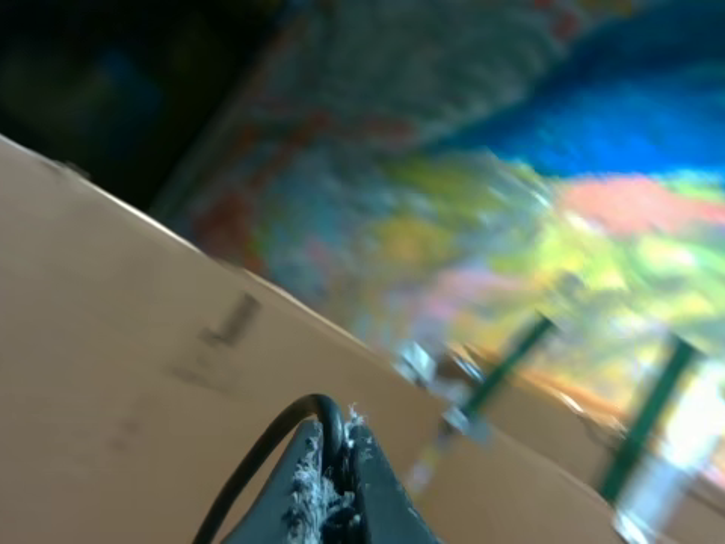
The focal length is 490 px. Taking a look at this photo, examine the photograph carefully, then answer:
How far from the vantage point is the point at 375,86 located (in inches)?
66.33

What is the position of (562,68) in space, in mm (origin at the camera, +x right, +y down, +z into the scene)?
(513, -523, 1277)

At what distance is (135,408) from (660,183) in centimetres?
105.5

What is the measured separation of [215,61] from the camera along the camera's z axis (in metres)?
2.267

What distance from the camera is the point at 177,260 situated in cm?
50.4

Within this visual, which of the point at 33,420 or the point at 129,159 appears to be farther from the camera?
the point at 129,159

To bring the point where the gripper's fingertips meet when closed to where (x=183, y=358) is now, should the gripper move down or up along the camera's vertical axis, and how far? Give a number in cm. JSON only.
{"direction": "down", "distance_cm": 6.5}

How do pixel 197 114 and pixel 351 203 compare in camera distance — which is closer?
pixel 351 203

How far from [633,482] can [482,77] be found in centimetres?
108.6

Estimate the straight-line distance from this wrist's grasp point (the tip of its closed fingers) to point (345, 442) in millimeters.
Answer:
12

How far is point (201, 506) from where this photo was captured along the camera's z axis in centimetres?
64.7

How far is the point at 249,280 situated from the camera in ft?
1.881

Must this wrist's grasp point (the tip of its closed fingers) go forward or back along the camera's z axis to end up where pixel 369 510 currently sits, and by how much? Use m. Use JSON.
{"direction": "back", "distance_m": 0.034}

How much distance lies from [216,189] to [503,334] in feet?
4.489

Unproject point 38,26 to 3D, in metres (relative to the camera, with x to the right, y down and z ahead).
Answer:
(-1.276, -0.967, 1.862)

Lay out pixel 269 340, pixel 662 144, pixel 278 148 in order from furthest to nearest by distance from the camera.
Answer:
pixel 278 148 → pixel 662 144 → pixel 269 340

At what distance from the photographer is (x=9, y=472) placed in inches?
18.10

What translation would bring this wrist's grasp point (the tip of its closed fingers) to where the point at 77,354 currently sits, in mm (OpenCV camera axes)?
(-274, 47, 371)

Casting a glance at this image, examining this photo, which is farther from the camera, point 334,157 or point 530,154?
point 334,157

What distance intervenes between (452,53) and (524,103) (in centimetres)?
36.3

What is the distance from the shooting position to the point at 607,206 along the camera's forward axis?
1074 millimetres

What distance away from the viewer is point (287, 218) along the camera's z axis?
1.657 m

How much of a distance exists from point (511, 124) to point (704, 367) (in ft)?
2.391

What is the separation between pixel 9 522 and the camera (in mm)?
476

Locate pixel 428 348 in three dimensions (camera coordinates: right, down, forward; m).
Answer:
(0.153, 0.180, 1.165)

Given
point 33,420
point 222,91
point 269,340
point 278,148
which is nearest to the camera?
point 33,420

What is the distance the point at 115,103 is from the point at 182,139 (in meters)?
0.316
